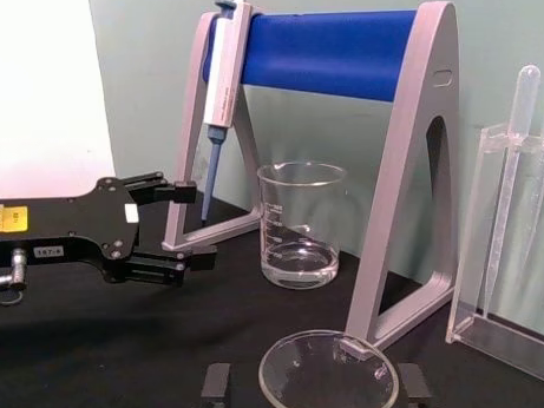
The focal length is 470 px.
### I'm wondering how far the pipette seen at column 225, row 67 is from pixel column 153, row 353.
The distance is about 27.8 cm.

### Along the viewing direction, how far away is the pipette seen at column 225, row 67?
Approximately 47.0 cm.

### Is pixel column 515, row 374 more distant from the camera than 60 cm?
No

